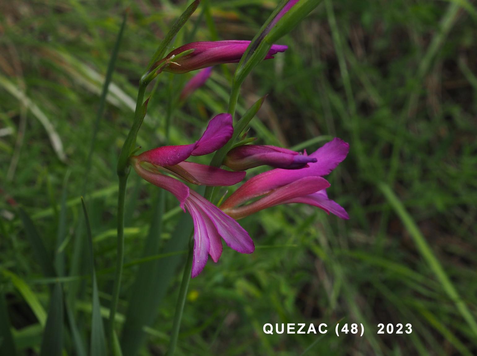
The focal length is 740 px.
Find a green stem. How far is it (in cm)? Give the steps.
Location: (118, 257)
Edge pixels: (111, 349), (126, 174)
Span in the image = sqrt((126 - 111)**2 + (349 - 174)**2) = 176 px
Real span ~ 5.4 cm
Distance from the camera = focal length * real span / span in the image = 740 * 5.4 / 176 = 22.7 cm
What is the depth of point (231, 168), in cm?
21.7
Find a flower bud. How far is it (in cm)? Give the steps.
Location: (207, 55)
Edge pixels: (153, 66), (286, 46)
Span in the image = sqrt((286 - 153)**2 + (66 - 46)**2) = 134 px
Real span ~ 3.9 cm
Distance from the camera = focal length * real span / span in the image = 740 * 3.9 / 134 = 21.5 cm
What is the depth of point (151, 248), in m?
0.304
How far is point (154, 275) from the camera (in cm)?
30.1
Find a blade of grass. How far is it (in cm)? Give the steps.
Location: (92, 146)
Edge pixels: (68, 301), (125, 13)
Span in the image = sqrt((125 - 68)**2 + (301 - 13)**2) = 294 px
Real span ~ 12.0 cm
Distance from the camera = focal length * real span / span in the image = 740 * 12.0 / 294 = 30.2 cm
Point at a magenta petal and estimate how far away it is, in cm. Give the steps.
Location: (288, 175)
Edge pixels: (221, 206), (348, 148)
Span in the image = sqrt((348 - 221)**2 + (206 - 148)**2) = 140 px
Real span ~ 4.3 cm
Distance from the camera = focal length * real span / span in the image = 740 * 4.3 / 140 = 22.7 cm
